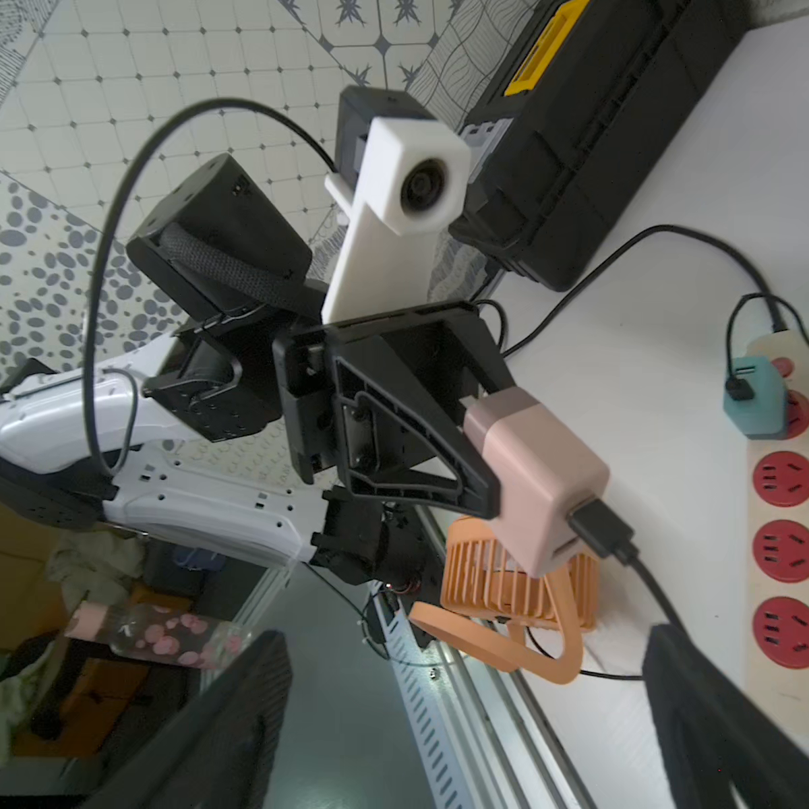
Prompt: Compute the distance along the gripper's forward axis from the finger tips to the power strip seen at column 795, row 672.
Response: 10.6cm

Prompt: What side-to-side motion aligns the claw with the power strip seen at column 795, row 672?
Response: right 19.0cm

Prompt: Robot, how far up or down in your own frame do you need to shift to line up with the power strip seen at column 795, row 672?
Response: down 16.1cm

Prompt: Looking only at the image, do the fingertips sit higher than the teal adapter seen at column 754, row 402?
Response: no

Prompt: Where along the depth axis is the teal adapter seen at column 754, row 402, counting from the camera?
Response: 29.1cm

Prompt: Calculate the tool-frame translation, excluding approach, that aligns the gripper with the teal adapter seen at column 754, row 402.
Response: right 18.5cm, then down 4.5cm

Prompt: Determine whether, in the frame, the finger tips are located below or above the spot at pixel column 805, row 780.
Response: above

